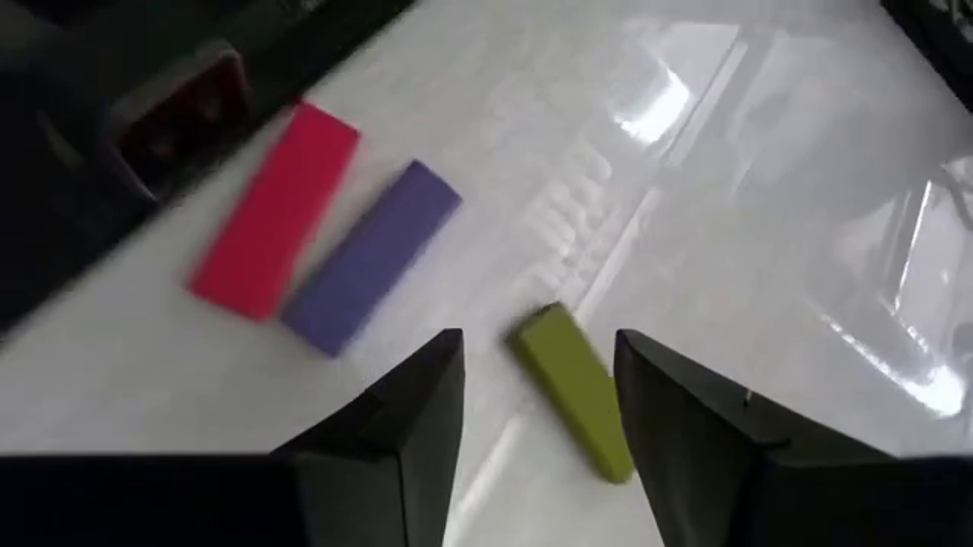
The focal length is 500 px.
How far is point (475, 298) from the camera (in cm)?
19.7
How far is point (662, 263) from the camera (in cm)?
23.8
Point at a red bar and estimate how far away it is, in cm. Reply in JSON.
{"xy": [240, 278], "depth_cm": 15.1}
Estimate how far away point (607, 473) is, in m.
0.194
